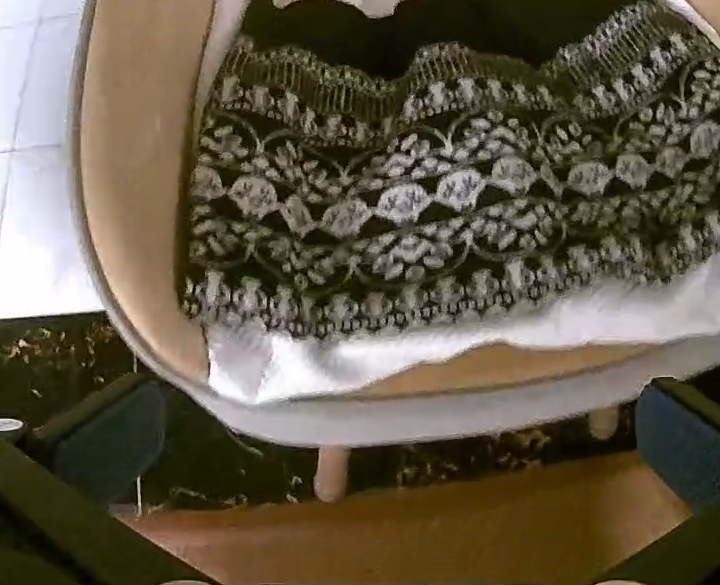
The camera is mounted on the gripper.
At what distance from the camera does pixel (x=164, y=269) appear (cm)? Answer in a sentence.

The estimated depth of pixel (x=164, y=269) from the camera is 41.0 centimeters.

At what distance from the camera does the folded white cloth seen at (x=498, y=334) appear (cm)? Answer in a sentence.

The estimated depth of the folded white cloth seen at (x=498, y=334) from the camera is 44.7 centimeters.

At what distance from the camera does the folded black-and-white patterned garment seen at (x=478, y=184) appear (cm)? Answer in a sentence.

The estimated depth of the folded black-and-white patterned garment seen at (x=478, y=184) from the camera is 46.8 centimeters.

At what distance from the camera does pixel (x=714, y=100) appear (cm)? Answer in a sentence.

The estimated depth of pixel (x=714, y=100) from the camera is 48.0 centimeters.

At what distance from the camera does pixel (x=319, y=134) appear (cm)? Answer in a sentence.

The estimated depth of pixel (x=319, y=134) from the camera is 50.3 centimeters.

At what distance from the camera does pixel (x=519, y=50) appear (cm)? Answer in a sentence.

The estimated depth of pixel (x=519, y=50) from the camera is 55.7 centimeters.

